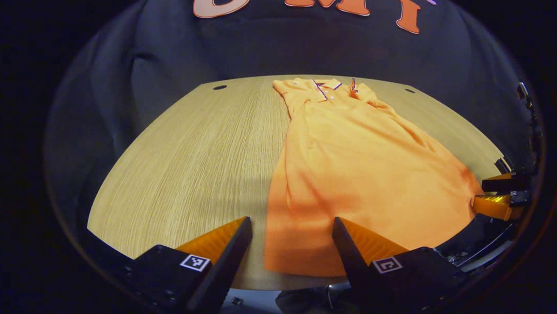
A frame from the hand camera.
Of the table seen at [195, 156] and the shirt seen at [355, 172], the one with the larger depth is the table.
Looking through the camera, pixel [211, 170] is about 23 cm away.
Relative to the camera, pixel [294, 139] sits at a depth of 26 cm.
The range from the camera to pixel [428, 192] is 16 cm.
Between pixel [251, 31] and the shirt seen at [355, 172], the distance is 72 cm.
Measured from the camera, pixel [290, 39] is 53 cm away.
